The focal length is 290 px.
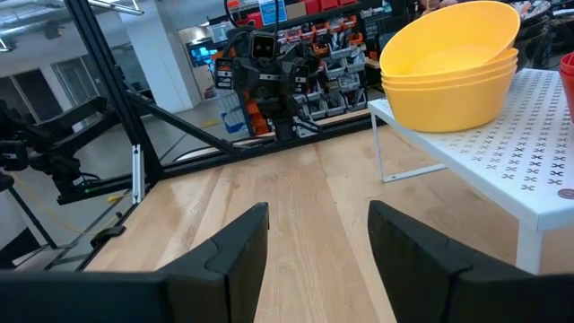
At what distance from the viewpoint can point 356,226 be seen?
403mm

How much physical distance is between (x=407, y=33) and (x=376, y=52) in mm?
2360

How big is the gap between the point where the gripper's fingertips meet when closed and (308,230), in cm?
32.4

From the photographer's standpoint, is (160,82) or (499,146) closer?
(499,146)

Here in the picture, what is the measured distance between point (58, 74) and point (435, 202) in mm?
4950

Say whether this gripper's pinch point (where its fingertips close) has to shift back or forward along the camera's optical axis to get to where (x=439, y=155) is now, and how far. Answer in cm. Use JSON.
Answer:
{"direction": "forward", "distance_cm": 14.1}

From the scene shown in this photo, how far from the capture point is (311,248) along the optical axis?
384 millimetres

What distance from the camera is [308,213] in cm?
46.0

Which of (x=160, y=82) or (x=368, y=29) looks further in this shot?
(x=160, y=82)

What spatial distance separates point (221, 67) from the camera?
542 millimetres

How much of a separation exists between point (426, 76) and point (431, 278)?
23.1 centimetres

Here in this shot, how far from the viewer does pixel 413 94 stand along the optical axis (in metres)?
0.271

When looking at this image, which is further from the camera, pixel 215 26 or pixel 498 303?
pixel 215 26

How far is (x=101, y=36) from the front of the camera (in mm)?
643

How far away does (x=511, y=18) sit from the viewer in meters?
0.249

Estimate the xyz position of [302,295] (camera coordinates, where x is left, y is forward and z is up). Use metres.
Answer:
(-0.015, 0.316, -0.143)

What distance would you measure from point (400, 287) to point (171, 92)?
520.8cm

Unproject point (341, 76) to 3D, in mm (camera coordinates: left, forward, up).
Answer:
(-423, 2343, 699)

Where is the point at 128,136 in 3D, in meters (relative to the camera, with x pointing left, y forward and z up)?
(0.394, 0.715, 0.066)

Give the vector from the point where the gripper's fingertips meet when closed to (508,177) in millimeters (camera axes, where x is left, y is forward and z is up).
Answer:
(-133, 79, 10)

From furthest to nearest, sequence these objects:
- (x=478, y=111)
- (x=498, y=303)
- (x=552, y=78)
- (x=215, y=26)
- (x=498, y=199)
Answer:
(x=215, y=26)
(x=552, y=78)
(x=478, y=111)
(x=498, y=199)
(x=498, y=303)

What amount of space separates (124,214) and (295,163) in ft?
1.276

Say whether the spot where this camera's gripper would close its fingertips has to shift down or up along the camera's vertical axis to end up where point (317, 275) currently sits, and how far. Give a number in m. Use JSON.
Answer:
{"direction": "down", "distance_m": 0.111}

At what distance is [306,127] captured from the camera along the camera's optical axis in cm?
77.6

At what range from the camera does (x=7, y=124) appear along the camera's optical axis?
65.2cm

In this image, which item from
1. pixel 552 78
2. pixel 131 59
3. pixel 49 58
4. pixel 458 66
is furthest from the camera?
pixel 131 59

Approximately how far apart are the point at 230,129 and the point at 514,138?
324.2 centimetres
